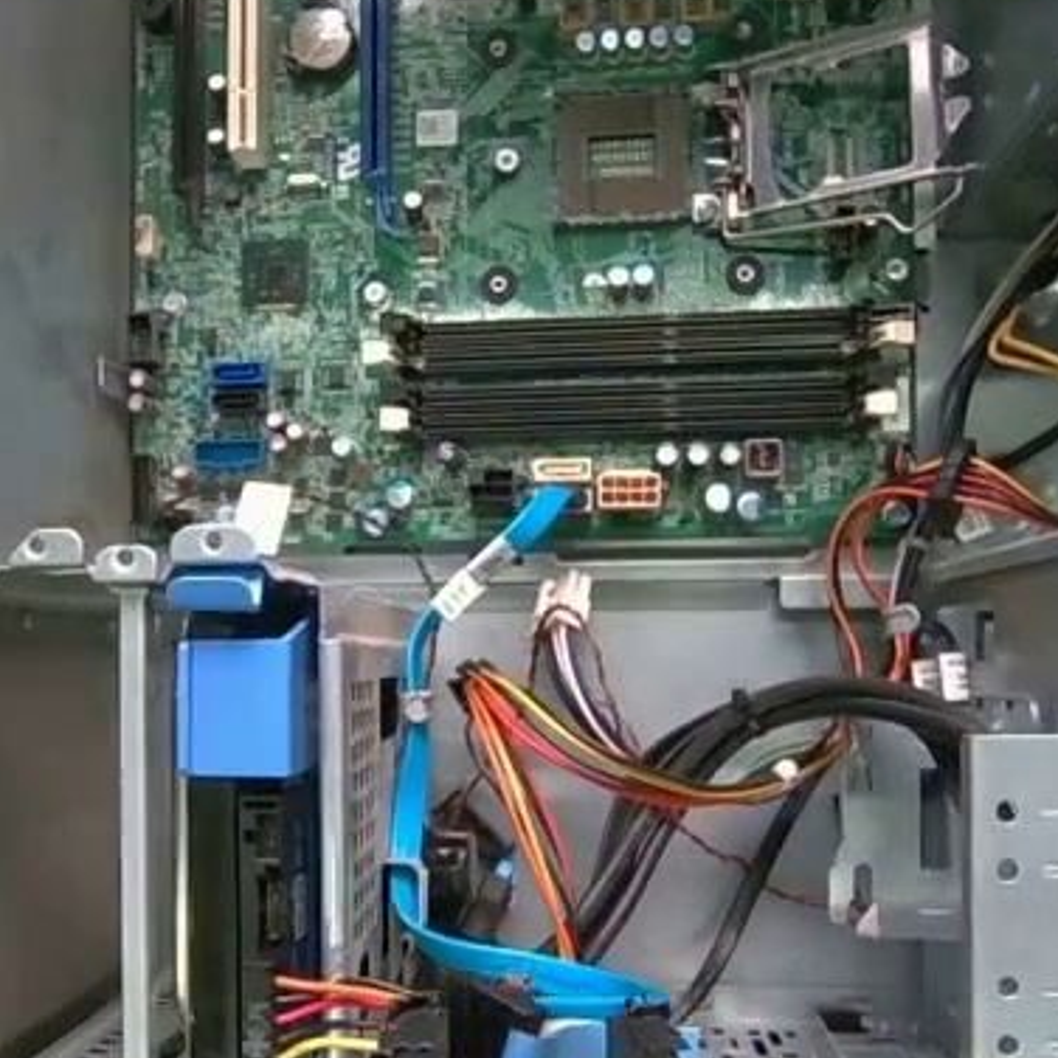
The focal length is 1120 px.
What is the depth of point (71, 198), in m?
0.329
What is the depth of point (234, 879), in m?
0.218
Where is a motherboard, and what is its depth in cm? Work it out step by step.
Location: (496, 226)
Opposite edges: (136, 254), (915, 254)
Size in the image = 915 − 136 = 779 px
True size ≈ 24.3 cm
Distance from the camera = focal length × true size / size in the image = 1120 × 24.3 / 779 = 34.9 cm
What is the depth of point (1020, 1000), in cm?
19.0
